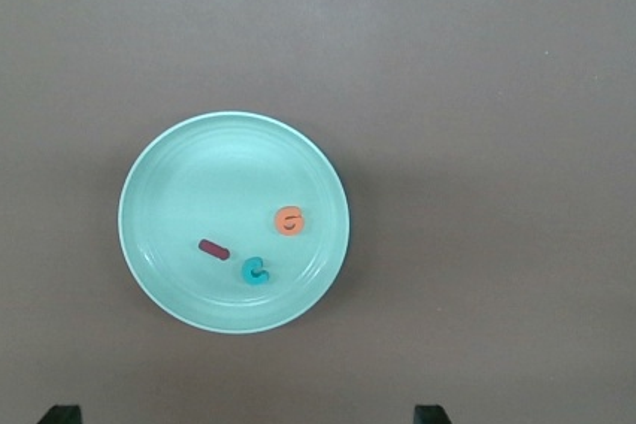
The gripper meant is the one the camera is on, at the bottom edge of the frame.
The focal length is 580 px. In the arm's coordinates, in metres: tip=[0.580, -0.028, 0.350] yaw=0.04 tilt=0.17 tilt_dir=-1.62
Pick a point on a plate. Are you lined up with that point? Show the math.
Plate: pixel (212, 182)
Going straight down, the gripper lands at: (278, 169)
Gap right in the image ≈ -0.057 m
Gap up in the image ≈ -0.011 m
Image right, in the arm's axes = (cos(yaw), sin(yaw)) = (cos(0.04), sin(0.04)) = (0.999, 0.040)
Image up, in the arm's axes = (-sin(yaw), cos(yaw)) = (-0.040, 0.999)
Move = gap right × image right + gap up × image up = -0.057 × (0.999, 0.040) + (-0.011) × (-0.040, 0.999) = (-0.057, -0.013) m
New position = tip + move = (0.580, -0.028) + (-0.057, -0.013) = (0.523, -0.041) m
Length of the move = √((-0.057)² + (-0.013)²) = 0.058 m
Lined up (within 0.02 m)? 0.058 ≥ 0.02, so no
